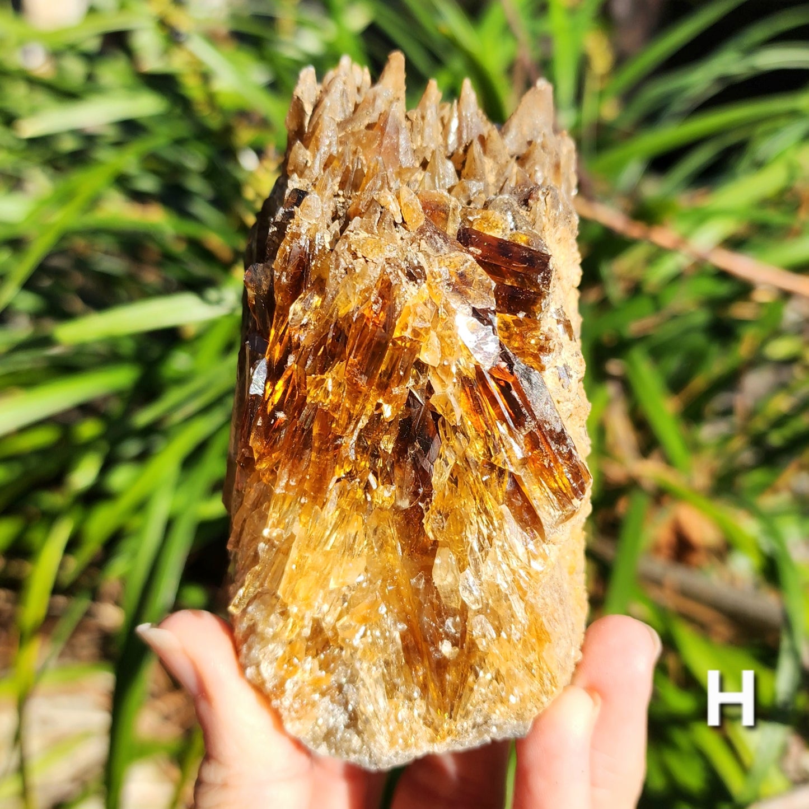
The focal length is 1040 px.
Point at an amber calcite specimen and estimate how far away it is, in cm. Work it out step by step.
Position in the image: (410, 422)
Edge pixels: (400, 58), (400, 762)
Span in the image = 762 - 58 = 704 px
Actual span ≈ 12.5 cm
Depth = focal length * actual span / span in the image = 1040 * 12.5 / 704 = 18.5 cm
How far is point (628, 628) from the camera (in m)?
0.204
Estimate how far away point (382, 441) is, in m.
0.184
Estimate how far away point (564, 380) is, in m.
0.188
